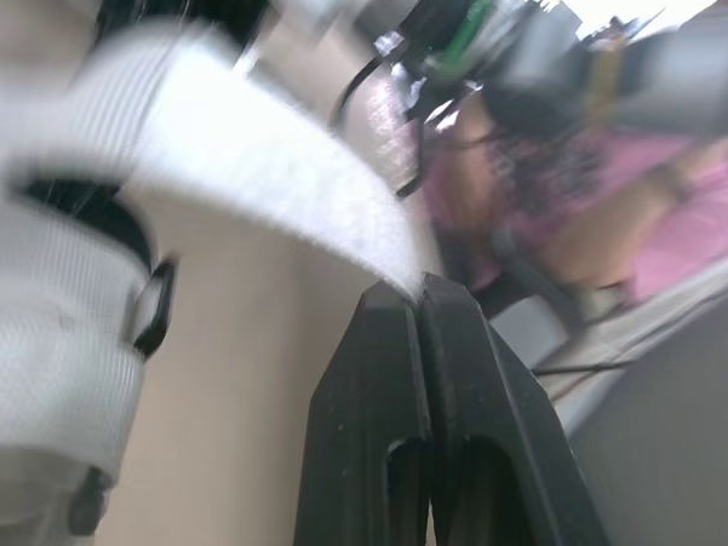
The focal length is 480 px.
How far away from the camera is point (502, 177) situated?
0.849m

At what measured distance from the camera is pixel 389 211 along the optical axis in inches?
3.22

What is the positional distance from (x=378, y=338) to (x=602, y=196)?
842 millimetres

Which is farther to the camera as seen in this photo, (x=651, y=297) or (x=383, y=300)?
(x=651, y=297)

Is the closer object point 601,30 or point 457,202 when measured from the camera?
point 601,30

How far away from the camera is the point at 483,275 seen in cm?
83.4

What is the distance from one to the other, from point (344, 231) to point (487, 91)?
272mm

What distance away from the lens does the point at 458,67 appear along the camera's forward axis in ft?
0.967

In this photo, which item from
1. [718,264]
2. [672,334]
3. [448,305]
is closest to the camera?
[448,305]

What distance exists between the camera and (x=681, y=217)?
2.580 ft

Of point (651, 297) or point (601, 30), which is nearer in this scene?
point (601, 30)

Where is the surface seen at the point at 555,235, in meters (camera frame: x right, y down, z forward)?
(0.334, -0.066, 0.828)

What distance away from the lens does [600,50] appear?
0.280m

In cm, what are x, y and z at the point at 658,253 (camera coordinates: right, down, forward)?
(49.6, -3.3, 79.3)

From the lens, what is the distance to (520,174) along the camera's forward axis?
33.24 inches

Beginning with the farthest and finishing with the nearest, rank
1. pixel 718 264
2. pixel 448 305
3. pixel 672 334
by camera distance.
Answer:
pixel 718 264 → pixel 672 334 → pixel 448 305

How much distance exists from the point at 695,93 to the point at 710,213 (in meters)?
0.658

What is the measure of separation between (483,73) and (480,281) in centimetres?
57.2

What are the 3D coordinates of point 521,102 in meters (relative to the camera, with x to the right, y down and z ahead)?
(0.101, -0.110, 0.304)

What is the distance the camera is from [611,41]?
11.00 inches

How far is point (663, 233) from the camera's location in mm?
787

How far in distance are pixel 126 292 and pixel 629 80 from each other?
0.985 feet

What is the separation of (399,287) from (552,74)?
10.52 inches
